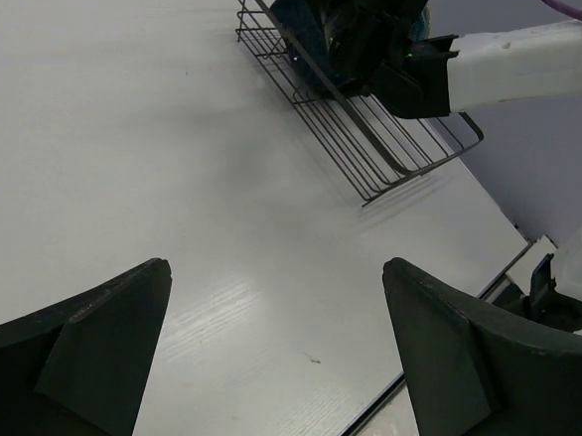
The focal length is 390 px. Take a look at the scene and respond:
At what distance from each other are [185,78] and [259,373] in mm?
412

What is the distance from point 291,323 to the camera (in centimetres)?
43.3

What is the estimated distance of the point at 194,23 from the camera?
633mm

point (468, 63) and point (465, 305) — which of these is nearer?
point (465, 305)

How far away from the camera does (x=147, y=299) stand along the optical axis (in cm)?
12.6

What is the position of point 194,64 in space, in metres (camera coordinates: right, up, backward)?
(-0.146, 0.231, -0.582)

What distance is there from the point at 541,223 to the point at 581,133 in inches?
7.25

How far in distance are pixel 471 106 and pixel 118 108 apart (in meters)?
0.403

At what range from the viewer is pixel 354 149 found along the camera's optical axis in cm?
63.9

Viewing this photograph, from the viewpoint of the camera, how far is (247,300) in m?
0.425

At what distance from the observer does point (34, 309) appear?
1.096 ft

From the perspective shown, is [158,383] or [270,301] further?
[270,301]

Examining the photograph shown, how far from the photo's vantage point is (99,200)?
0.410 metres

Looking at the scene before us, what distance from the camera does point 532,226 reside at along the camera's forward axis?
2.542 ft

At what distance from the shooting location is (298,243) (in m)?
0.493

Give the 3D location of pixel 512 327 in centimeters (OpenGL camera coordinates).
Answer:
(4.5, -2.2, -7.8)

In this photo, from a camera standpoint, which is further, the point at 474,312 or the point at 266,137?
the point at 266,137

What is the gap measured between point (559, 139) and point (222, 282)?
0.658 meters

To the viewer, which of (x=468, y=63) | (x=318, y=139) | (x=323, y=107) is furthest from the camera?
(x=323, y=107)

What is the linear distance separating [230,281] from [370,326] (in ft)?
0.601

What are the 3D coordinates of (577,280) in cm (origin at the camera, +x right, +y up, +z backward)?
(32.9, -7.2, -44.0)

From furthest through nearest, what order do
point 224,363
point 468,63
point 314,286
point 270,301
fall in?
point 314,286, point 270,301, point 224,363, point 468,63

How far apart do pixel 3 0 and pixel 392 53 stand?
1.622 feet
